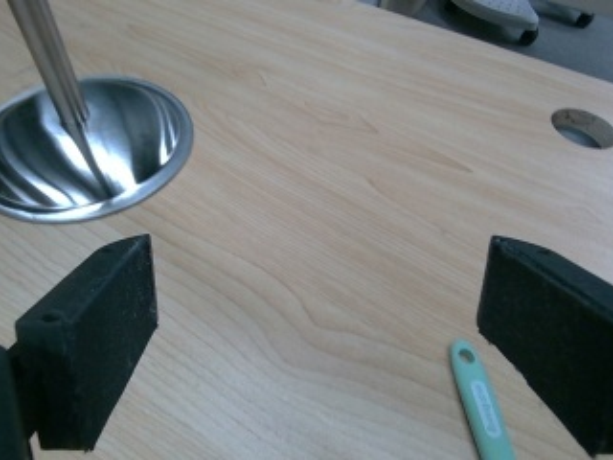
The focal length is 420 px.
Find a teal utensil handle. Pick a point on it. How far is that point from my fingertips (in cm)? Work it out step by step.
Where the fingertips would meet: pixel (313, 254), depth ≈ 11.2 cm
Teal utensil handle: pixel (477, 395), depth ≈ 18.7 cm
Ahead = object depth − fingertip depth = 18.7 − 11.2 = 7.5 cm
Right of the fingertips ≈ 8.0 cm
Down from the fingertips ≈ 6.8 cm
Distance = √(ahead² + right² + down²) = √(7.5² + 8.0² + 6.8²) = 12.9 cm
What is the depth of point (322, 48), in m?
0.376
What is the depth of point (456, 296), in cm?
22.7
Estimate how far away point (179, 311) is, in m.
0.212
